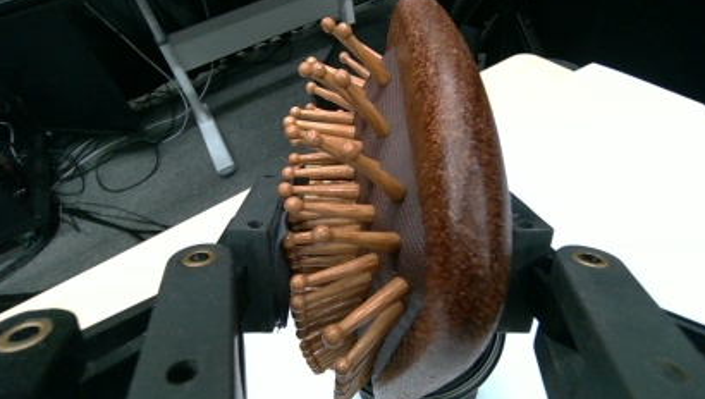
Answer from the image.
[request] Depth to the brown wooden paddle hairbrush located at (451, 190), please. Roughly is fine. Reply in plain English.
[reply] Measured from the camera, the brown wooden paddle hairbrush located at (451, 190) is 6 cm away.
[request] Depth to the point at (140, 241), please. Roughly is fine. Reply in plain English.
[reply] Measured from the camera, the point at (140, 241) is 120 cm away.
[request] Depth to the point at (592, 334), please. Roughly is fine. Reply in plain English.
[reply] Measured from the camera, the point at (592, 334) is 6 cm away.
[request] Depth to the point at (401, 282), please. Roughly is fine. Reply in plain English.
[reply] Measured from the camera, the point at (401, 282) is 8 cm away.
